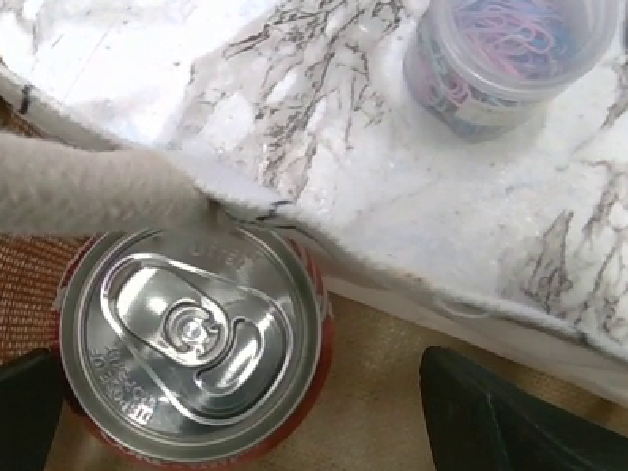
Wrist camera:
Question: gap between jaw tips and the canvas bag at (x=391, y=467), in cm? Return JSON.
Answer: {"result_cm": 12}

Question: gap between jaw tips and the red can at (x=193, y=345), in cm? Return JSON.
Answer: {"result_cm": 3}

